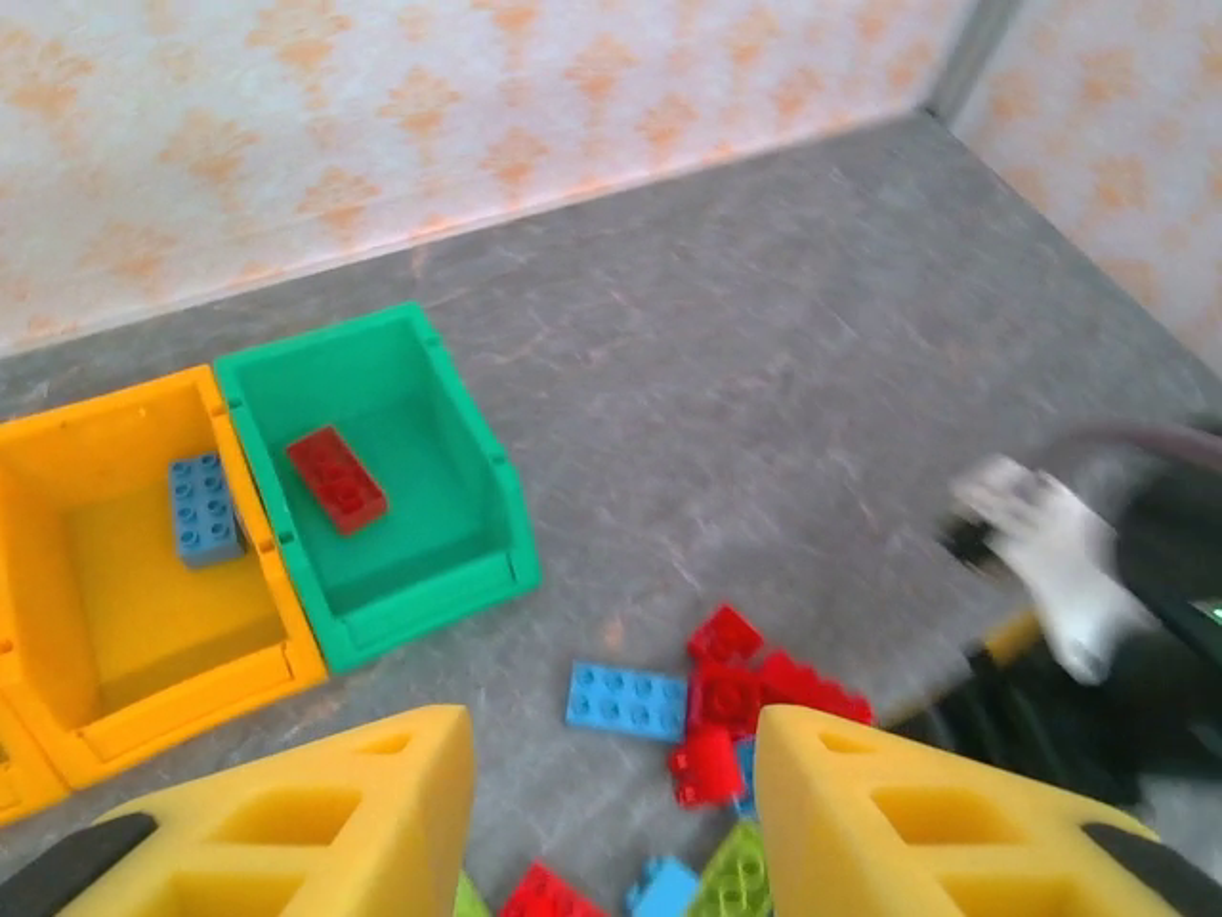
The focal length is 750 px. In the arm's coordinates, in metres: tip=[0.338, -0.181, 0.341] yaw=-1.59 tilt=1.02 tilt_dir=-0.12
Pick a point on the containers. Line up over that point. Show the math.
Containers: at (268, 554)
Going straight down, the gripper lands at: (522, 882)
Error right in the picture ~ -0.131 m
Error up in the picture ~ 0.135 m
Picture right, in the arm's axes = (cos(yaw), sin(yaw)) = (cos(-1.59), sin(-1.59)) = (-0.019, -1.000)
Picture up, in the arm's axes = (-sin(yaw), cos(yaw)) = (1.000, -0.019)
Move = error right * picture right + error up * picture up = -0.131 * (-0.019, -1.000) + 0.135 * (1.000, -0.019) = (0.137, 0.128) m
New position = tip + move = (0.338, -0.181) + (0.137, 0.128) = (0.475, -0.053) m
Length of the move = sqrt(0.137**2 + 0.128**2) = 0.187 m
Lined up before the move (within 0.02 m)? 0.187 >= 0.02, so no
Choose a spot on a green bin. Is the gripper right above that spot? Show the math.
Green bin: at (432, 583)
Going straight down, the gripper lands at: (522, 882)
Error right in the picture ~ -0.055 m
Error up in the picture ~ 0.137 m
Picture right, in the arm's axes = (cos(yaw), sin(yaw)) = (cos(-1.59), sin(-1.59)) = (-0.019, -1.000)
Picture up, in the arm's axes = (-sin(yaw), cos(yaw)) = (1.000, -0.019)
Move = error right * picture right + error up * picture up = -0.055 * (-0.019, -1.000) + 0.137 * (1.000, -0.019) = (0.138, 0.052) m
New position = tip + move = (0.338, -0.181) + (0.138, 0.052) = (0.476, -0.129) m
Length of the move = sqrt(0.138**2 + 0.052**2) = 0.147 m
Lined up (within 0.02 m)? 0.147 >= 0.02, so no
